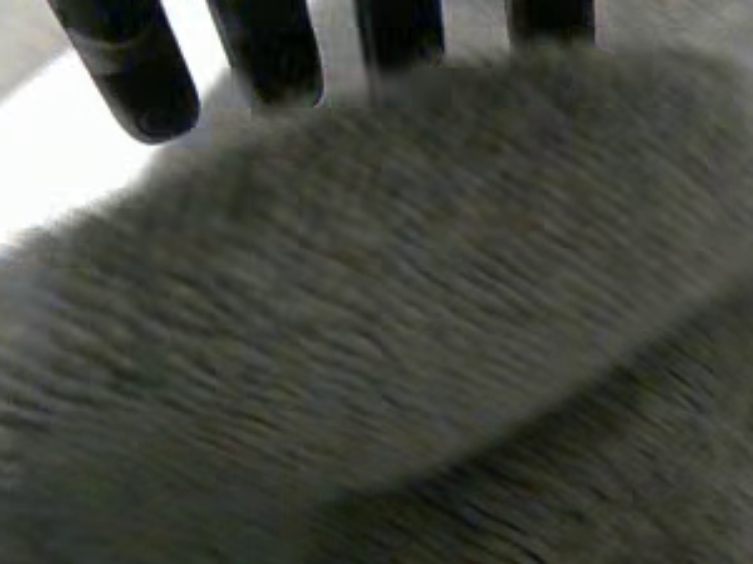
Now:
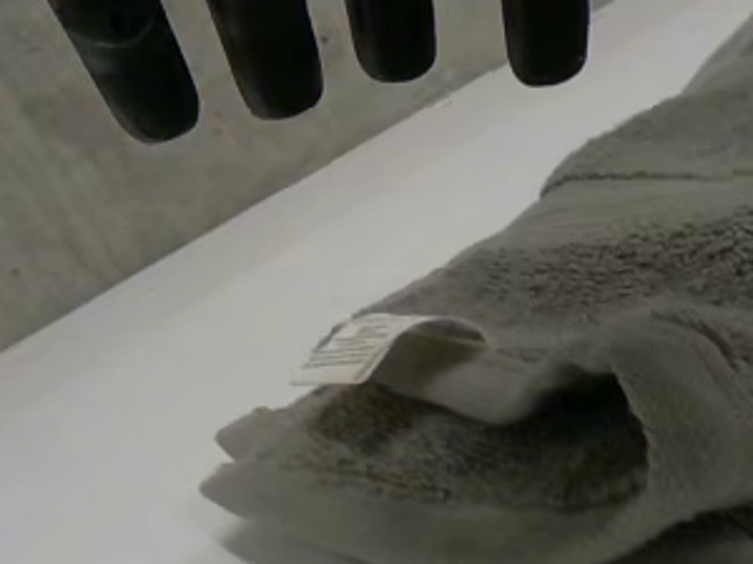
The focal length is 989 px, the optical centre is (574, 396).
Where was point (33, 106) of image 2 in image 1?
out of view
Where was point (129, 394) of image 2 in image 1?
out of view
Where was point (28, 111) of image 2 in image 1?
out of view
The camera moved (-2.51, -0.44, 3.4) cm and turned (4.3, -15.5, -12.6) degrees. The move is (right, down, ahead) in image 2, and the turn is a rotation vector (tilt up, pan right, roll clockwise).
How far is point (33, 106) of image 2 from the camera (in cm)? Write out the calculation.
Match in image 1: out of view, so can't triangulate
Depth ≈ 59.9 cm
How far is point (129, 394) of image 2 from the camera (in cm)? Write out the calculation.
Match in image 1: out of view, so can't triangulate
Depth ≈ 48.5 cm
